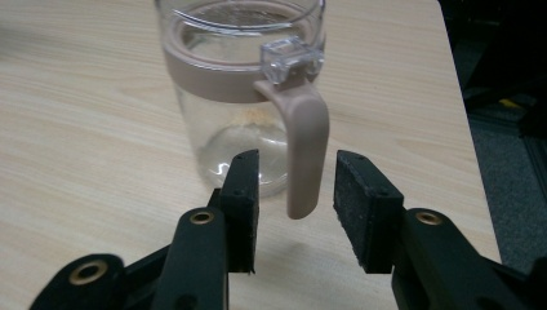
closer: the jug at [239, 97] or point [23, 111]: The jug at [239, 97].
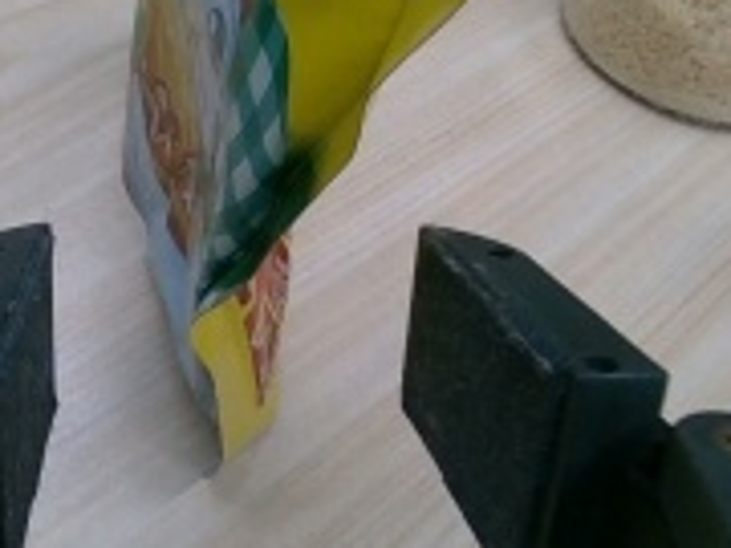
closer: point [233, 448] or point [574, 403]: Point [574, 403].
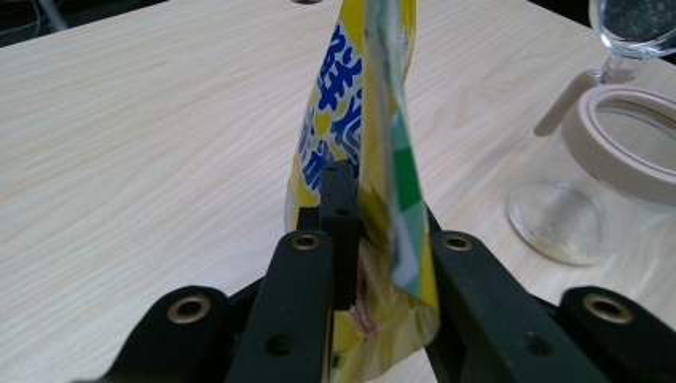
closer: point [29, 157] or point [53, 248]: Point [53, 248].
